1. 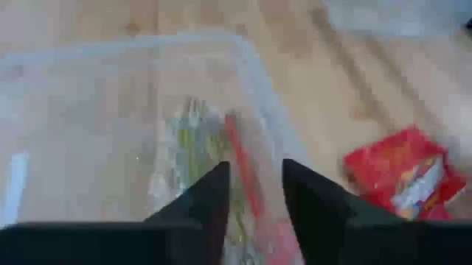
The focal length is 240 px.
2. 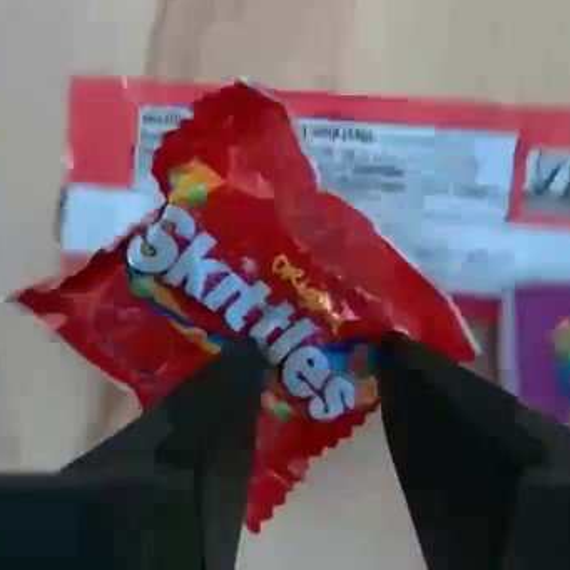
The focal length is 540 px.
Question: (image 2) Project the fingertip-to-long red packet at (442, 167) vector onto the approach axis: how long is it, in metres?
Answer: About 0.020 metres

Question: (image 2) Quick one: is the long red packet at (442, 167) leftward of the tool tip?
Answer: No

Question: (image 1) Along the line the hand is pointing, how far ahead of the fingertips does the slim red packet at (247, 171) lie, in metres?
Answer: About 0.081 metres

